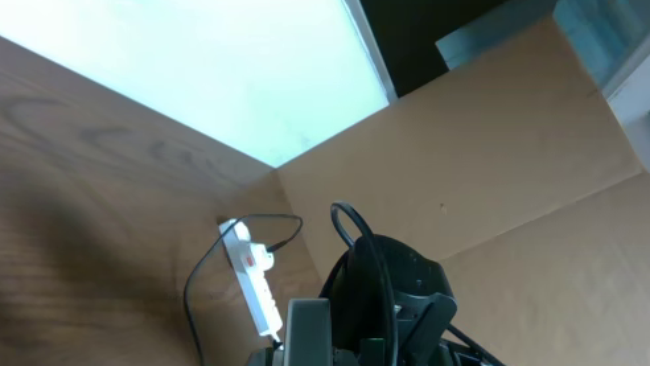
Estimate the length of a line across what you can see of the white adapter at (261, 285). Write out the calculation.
Real size ≈ 20.4 cm
Edges: (238, 222), (279, 330)
Apparent size = √((279 − 238)² + (330 − 222)²) = 116 px
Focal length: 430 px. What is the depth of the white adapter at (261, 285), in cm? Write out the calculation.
Distance = focal length × real size / apparent size = 430 × 20.4 / 116 = 75.6 cm
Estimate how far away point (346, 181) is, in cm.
114.3
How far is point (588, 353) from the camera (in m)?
0.903
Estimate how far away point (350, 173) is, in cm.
114.1
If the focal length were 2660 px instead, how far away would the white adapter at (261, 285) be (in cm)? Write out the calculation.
Distance = focal length × real size / apparent size = 2660 × 20.4 / 116 = 467.8 cm
